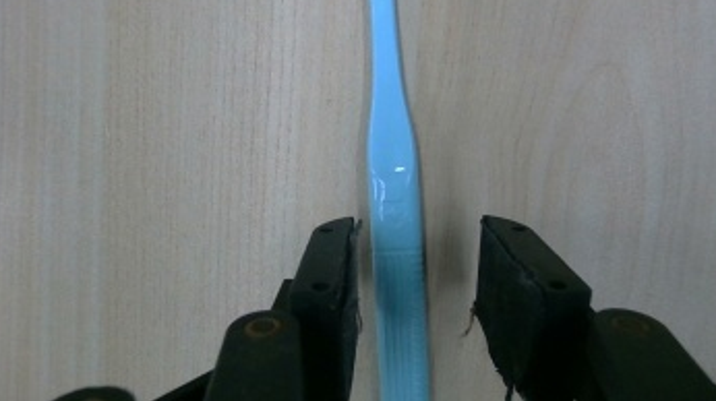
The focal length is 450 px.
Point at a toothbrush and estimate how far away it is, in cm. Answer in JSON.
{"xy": [394, 164], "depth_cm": 11.4}
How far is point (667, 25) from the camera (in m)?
0.112
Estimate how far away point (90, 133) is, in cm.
11.9
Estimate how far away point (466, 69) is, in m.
0.114
